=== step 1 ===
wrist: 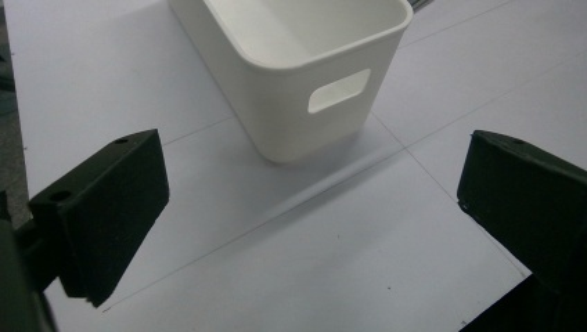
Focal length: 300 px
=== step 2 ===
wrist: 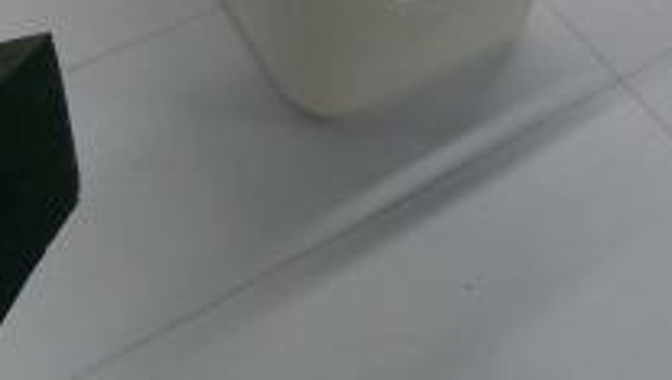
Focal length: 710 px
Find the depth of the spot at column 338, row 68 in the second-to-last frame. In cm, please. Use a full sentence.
The range from the camera to the spot at column 338, row 68 in the second-to-last frame is 14.9 cm.
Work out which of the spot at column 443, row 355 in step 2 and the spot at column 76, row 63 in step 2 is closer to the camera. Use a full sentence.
Of the spot at column 443, row 355 in step 2 and the spot at column 76, row 63 in step 2, the one in front from the camera's view is the spot at column 443, row 355 in step 2.
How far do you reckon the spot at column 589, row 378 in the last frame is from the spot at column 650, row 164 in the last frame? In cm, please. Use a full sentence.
The estimated distance from the spot at column 650, row 164 in the last frame to the spot at column 589, row 378 in the last frame is 6.8 cm.
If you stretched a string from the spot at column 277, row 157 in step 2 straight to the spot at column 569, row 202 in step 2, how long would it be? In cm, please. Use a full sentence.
Between the spot at column 277, row 157 in step 2 and the spot at column 569, row 202 in step 2, the distance is 8.7 cm.
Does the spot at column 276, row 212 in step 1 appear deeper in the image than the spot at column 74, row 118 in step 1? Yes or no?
no
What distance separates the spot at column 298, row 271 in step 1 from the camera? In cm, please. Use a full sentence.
The distance from the camera to the spot at column 298, row 271 in step 1 is 17.9 cm.
